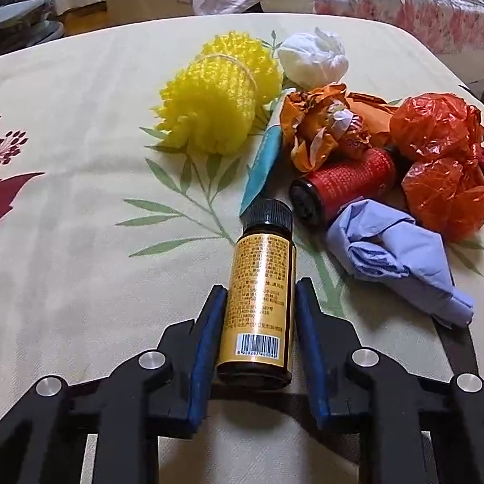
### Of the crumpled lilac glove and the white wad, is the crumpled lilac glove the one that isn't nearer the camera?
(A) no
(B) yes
(A)

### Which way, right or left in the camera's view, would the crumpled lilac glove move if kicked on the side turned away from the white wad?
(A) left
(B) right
(A)

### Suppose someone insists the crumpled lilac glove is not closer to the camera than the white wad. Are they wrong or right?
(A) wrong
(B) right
(A)

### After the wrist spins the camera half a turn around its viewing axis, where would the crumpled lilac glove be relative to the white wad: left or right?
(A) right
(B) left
(B)

